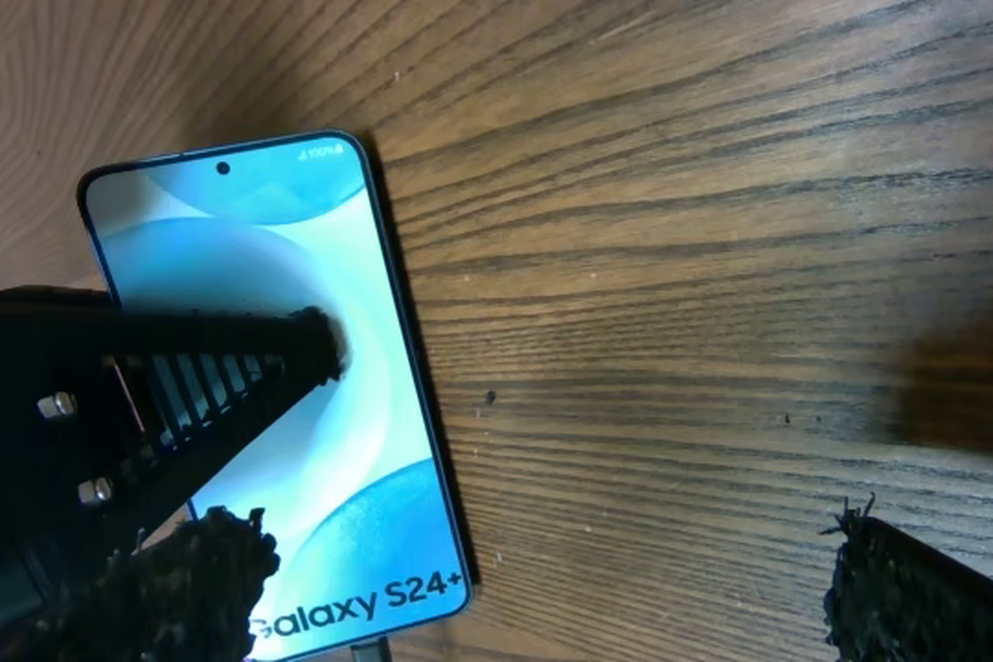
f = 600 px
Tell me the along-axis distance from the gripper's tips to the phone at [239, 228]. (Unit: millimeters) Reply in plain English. About 91 mm along the axis.
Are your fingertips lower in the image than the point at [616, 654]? No.
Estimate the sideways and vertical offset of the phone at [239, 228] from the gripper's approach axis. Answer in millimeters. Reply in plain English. Move the gripper 89 mm to the left and 27 mm up.
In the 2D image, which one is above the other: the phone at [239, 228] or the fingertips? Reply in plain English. The phone at [239, 228] appears above the fingertips in the 2D image.
